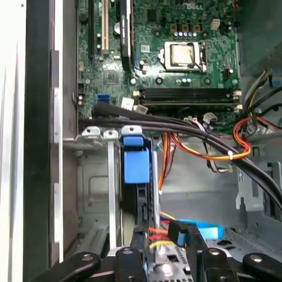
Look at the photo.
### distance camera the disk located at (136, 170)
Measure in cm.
Estimated at 19.6 cm.

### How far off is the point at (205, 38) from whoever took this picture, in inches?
That's 14.1 in.

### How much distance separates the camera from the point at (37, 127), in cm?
Its depth is about 18.0 cm.

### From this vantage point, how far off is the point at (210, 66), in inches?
Close to 14.0 in.

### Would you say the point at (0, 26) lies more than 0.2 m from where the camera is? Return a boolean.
true

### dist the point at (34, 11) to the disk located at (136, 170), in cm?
About 15.2 cm apart.

